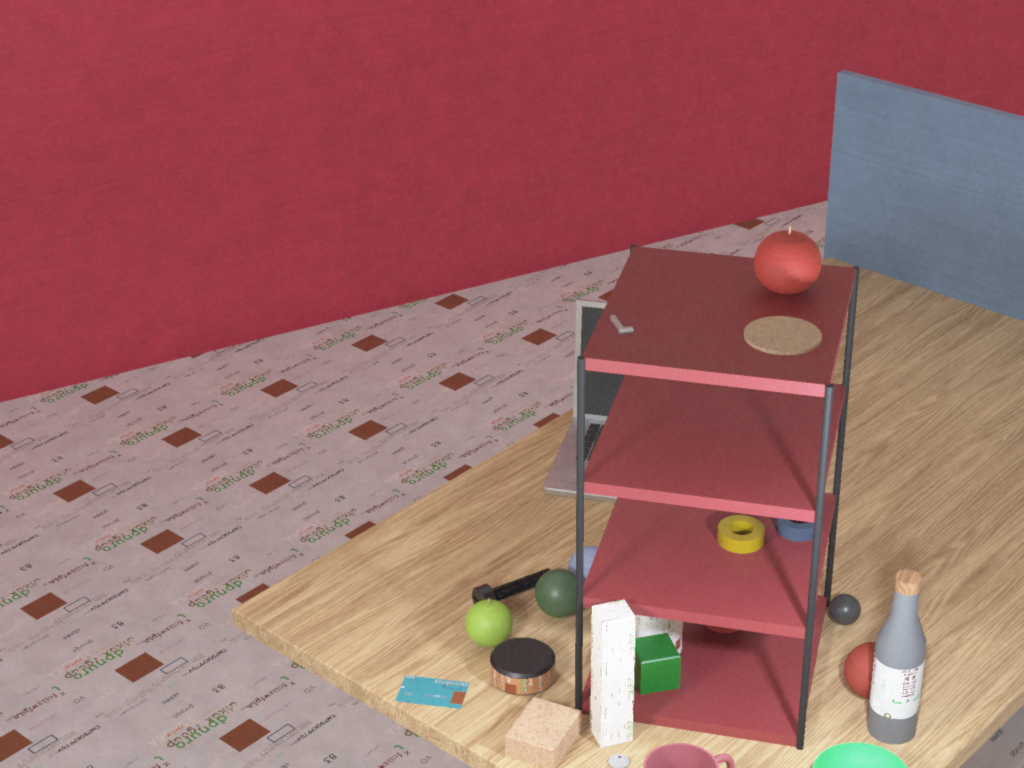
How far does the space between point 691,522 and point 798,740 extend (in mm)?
310

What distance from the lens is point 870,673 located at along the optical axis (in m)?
2.361

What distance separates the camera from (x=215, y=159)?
462.0 cm

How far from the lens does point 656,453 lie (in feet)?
7.435

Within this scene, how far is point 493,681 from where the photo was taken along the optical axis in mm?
2427

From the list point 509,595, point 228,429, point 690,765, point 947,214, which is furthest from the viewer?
point 228,429

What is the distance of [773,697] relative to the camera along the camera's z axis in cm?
238.2

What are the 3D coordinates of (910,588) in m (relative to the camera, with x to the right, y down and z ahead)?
(0.471, 0.242, 2.227)

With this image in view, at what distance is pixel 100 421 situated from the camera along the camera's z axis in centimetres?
454.2

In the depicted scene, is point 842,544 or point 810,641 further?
point 842,544

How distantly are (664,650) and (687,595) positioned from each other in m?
0.122

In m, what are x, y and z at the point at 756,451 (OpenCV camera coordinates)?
(0.294, 0.081, 2.268)

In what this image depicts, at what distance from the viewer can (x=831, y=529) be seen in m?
2.512

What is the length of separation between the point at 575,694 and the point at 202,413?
2378 mm

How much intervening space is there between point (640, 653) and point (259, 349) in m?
2.641

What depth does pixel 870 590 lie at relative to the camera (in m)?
2.607

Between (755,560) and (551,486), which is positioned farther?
(551,486)
